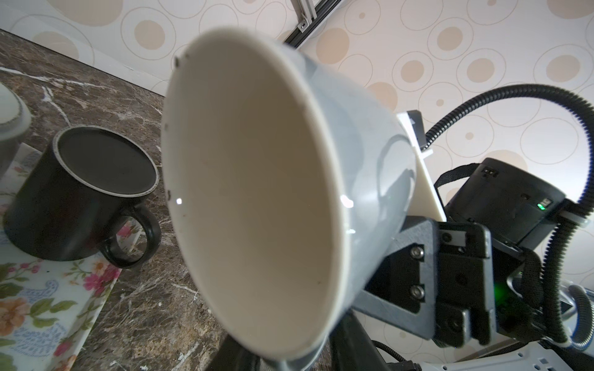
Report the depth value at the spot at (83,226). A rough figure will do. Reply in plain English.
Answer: The spot at (83,226) sits about 18 centimetres away.
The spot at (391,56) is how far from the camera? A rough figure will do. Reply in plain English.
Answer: That's 60 centimetres.
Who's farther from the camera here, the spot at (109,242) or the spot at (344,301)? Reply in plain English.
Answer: The spot at (109,242) is the farther one.
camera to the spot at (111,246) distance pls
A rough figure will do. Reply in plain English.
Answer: It's 22 centimetres away.
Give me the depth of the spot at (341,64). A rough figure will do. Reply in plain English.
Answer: Estimated at 65 centimetres.
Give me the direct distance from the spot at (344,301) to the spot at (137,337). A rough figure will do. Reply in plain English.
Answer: I get 26 centimetres.
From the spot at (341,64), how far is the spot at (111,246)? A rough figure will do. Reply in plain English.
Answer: Around 69 centimetres, point to point.
